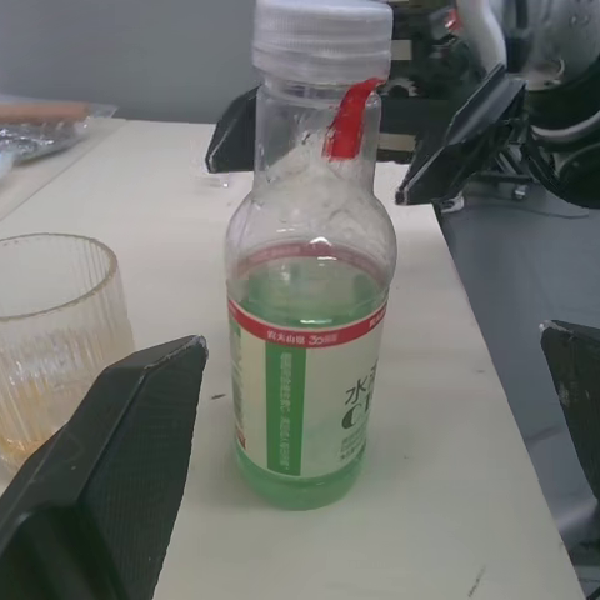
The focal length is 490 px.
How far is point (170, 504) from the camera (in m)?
0.077
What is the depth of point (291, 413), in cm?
18.6
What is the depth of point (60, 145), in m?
0.544
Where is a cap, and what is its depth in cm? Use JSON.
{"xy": [308, 40], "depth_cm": 13.0}
